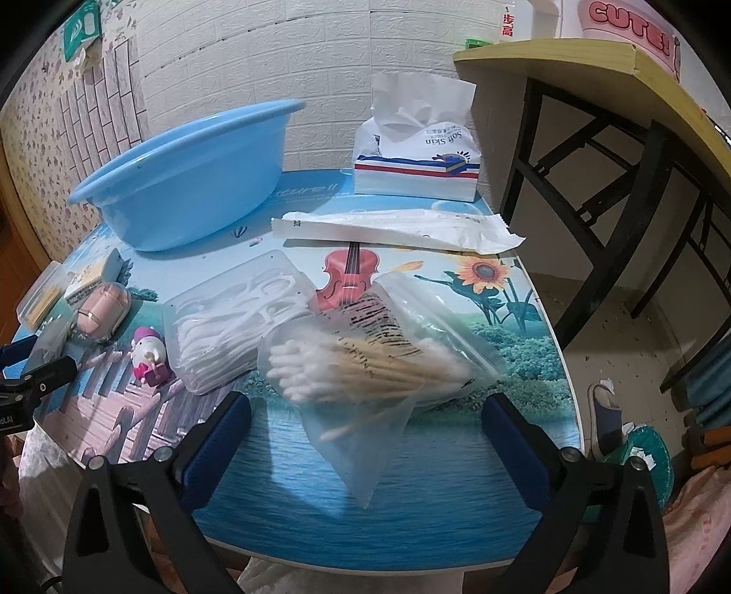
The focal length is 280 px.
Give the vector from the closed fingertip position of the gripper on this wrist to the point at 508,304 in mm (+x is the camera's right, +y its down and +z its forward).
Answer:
(86, -42, 27)

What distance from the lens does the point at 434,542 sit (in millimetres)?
76

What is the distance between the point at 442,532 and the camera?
0.257ft

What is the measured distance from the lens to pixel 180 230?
179 millimetres

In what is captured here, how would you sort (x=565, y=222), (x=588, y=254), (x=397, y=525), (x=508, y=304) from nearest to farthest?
1. (x=397, y=525)
2. (x=508, y=304)
3. (x=588, y=254)
4. (x=565, y=222)

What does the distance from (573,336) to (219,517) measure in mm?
492

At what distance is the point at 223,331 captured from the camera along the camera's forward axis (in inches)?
4.67

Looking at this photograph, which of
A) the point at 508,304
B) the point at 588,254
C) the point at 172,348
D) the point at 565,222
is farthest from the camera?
the point at 565,222

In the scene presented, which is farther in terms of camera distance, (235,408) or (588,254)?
(588,254)

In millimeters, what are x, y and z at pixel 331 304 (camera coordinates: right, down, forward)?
(-20, -5, 156)

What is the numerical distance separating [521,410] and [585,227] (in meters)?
0.367

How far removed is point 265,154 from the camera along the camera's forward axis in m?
0.196

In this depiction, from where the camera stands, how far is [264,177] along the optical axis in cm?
21.2

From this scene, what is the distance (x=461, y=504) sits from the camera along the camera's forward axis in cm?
8.5

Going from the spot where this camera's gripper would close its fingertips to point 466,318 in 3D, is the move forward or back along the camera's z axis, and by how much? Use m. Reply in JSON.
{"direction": "forward", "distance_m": 0.020}

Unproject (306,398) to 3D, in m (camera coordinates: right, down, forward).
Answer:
(-0.022, 0.031, 0.097)

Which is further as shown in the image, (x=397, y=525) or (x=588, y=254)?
(x=588, y=254)

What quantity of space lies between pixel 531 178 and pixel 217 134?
56.1 cm

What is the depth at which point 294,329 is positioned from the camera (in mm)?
109

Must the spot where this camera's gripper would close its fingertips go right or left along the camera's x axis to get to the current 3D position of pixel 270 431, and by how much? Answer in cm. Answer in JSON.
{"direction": "left", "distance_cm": 4.2}

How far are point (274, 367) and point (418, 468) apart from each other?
69 mm

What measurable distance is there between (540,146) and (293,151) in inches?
25.86

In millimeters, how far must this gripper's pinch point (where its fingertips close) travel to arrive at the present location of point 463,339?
55

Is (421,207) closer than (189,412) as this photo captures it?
No

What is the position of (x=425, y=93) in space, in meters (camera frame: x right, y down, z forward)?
(0.056, -0.210, 0.202)

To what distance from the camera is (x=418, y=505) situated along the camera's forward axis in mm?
87

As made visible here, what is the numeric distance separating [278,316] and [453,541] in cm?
12.3
